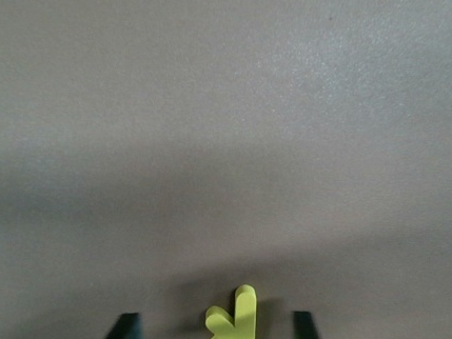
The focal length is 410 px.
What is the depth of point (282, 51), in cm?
16.4
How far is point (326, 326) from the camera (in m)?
0.178
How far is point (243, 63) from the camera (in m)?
0.163
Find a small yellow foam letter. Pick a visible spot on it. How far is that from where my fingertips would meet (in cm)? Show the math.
Where the fingertips would meet: pixel (216, 331), depth ≈ 16.4 cm
Small yellow foam letter: pixel (233, 338), depth ≈ 17.1 cm
Forward = object depth − fingertip depth = 17.1 − 16.4 = 0.7 cm
Right of the fingertips ≈ 0.7 cm
Down from the fingertips ≈ 0.5 cm
Straight-line distance = √(forward² + right² + down²) = √(0.7² + 0.7² + 0.5²) = 1.1 cm
